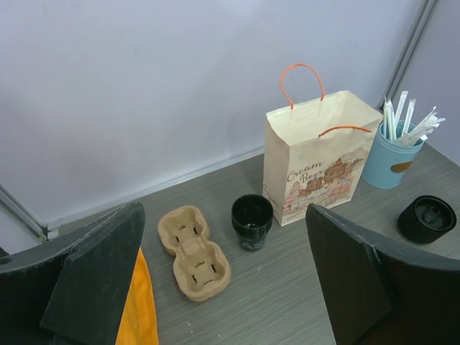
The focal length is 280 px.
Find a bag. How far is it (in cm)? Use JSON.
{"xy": [320, 138], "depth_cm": 52.8}
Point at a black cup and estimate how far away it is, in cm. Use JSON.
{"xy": [251, 210], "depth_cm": 65.4}
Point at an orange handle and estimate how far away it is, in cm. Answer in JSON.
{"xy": [296, 65], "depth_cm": 73.5}
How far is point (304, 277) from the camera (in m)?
0.62
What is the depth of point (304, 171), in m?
0.59
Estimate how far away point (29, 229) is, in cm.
72.3
